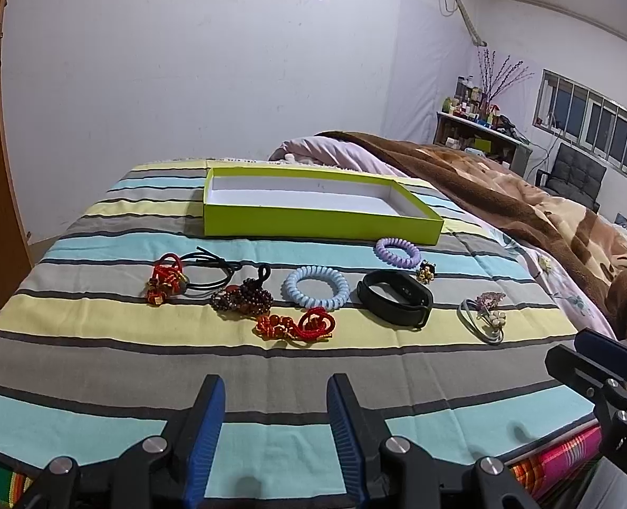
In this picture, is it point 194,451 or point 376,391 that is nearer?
point 194,451

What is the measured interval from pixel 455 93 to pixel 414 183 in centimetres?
232.0

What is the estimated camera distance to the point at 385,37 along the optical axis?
5.345ft

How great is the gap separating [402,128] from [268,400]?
227.8 cm

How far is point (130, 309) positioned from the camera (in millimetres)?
207

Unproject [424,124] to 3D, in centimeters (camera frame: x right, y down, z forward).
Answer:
(86.6, -101.0, 225.3)

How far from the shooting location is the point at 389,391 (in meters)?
0.18

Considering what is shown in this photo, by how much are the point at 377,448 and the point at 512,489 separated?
40 millimetres

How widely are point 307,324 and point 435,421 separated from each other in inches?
4.28

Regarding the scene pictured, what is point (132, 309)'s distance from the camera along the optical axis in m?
0.21

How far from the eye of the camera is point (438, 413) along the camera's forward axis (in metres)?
0.17

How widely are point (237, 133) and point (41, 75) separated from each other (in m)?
0.92

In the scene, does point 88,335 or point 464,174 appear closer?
point 88,335

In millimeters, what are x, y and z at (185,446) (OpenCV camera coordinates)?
(-32, 49, 68)

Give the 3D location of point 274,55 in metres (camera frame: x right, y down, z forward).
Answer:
(-0.149, -0.948, 1.316)

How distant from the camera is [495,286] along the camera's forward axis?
1.073ft

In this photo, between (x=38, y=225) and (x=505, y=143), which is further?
(x=505, y=143)

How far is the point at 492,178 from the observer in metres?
1.15

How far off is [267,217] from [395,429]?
22.8cm

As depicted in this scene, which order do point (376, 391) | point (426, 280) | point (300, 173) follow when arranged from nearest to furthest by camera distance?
1. point (376, 391)
2. point (426, 280)
3. point (300, 173)

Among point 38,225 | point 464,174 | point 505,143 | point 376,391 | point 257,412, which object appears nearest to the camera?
point 257,412

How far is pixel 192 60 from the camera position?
3.640 ft

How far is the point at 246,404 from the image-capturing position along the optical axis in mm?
159
